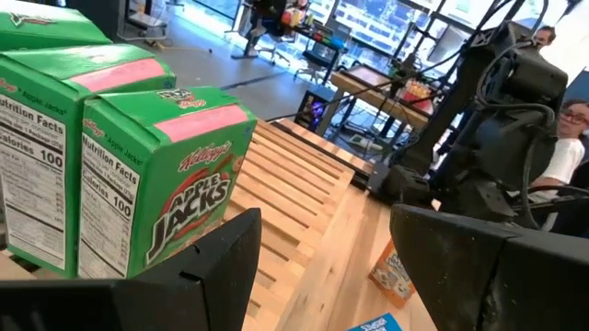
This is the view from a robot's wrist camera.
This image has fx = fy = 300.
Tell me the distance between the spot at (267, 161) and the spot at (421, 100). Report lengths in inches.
I'd say 73.0 inches.
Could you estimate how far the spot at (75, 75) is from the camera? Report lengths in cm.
Roughly 12.0 centimeters from the viewpoint.
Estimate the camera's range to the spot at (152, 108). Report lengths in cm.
12.2 centimeters from the camera.
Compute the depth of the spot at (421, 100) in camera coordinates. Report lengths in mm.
Around 1962 millimeters.
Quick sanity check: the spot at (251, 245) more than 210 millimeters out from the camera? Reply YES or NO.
NO.
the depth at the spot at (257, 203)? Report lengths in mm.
I'd say 304 millimeters.
